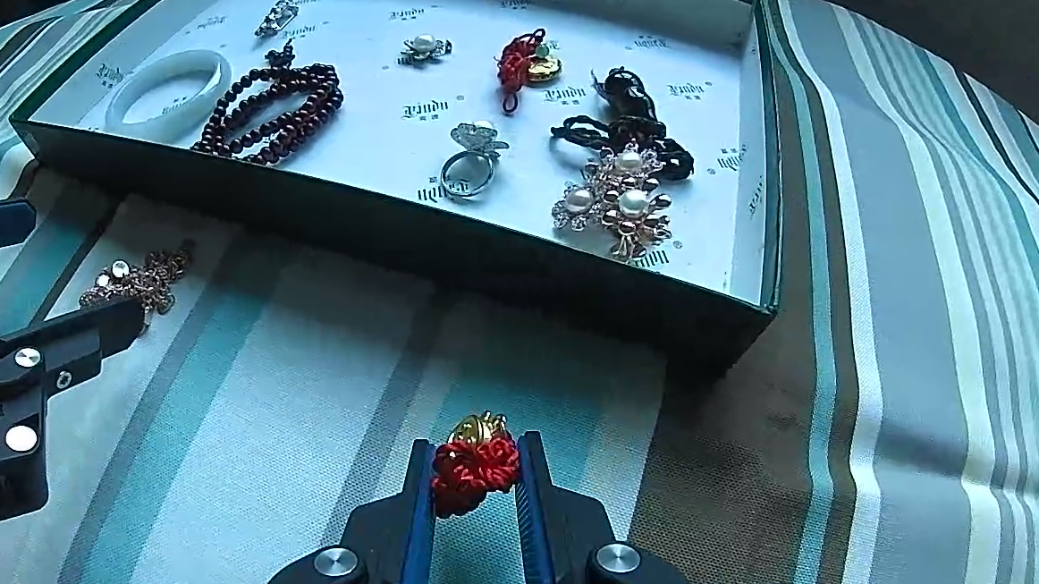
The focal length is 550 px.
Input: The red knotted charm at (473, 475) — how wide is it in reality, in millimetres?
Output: 18
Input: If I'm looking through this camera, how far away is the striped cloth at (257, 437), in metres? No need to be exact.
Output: 0.15
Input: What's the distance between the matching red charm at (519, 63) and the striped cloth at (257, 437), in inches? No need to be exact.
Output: 7
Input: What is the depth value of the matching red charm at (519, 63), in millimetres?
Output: 216
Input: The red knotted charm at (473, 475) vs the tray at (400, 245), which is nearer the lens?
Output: red knotted charm
